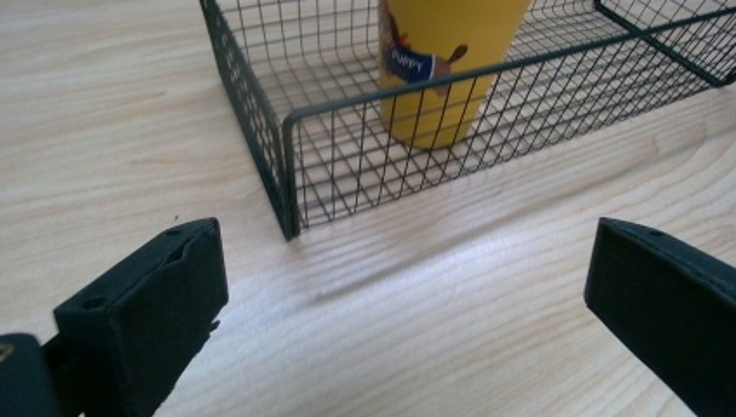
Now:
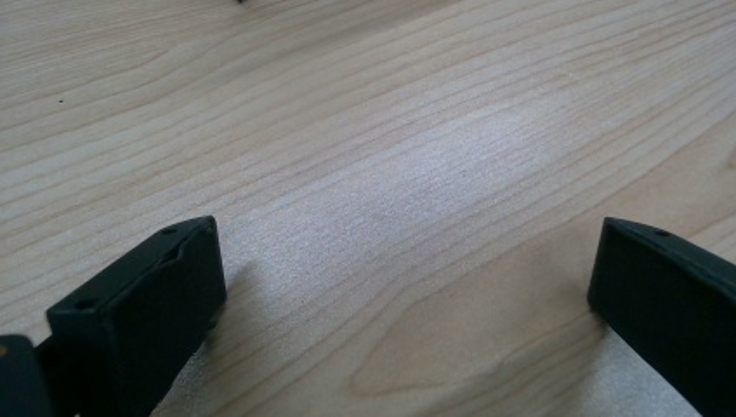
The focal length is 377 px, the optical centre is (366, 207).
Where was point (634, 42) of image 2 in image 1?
[583, 303]
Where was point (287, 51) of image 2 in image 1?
[323, 294]
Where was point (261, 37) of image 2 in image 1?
[303, 278]
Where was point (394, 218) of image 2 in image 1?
out of view
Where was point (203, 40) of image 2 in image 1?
[258, 278]
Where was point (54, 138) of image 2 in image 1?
hidden
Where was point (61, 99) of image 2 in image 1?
hidden
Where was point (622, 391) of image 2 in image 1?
out of view
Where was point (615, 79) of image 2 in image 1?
[567, 338]
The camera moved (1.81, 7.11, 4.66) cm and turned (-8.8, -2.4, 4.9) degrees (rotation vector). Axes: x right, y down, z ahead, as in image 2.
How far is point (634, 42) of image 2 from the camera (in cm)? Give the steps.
Same point in image 1: (583, 303)
Lens distortion: small
Corrected for the turn = (583, 303) rotated by (8.8, 2.4, -4.9) degrees = (604, 226)
Shift in y = 226 − 42 = 184 px
Pixels from centre = 226 − 207 = 19 px
Depth = (focal length × move down − pixels from centre × move ahead) / shift = (377 × 7.11 − 19 × 4.66) / 184 = (2680.47 − 88.54) / 184 = 2591.93 / 184 = 14.1 cm
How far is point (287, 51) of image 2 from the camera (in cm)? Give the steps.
Same point in image 1: (323, 294)
Lens distortion: small
Corrected for the turn = (323, 294) rotated by (8.8, 2.4, -4.9) degrees = (345, 237)
Shift in y = 237 − 51 = 186 px
Pixels from centre = 237 − 207 = 30 px
Depth = (focal length × move down − pixels from centre × move ahead) / shift = (377 × 7.11 − 30 × 4.66) / 186 = (2680.47 − 139.8) / 186 = 2540.67 / 186 = 13.7 cm
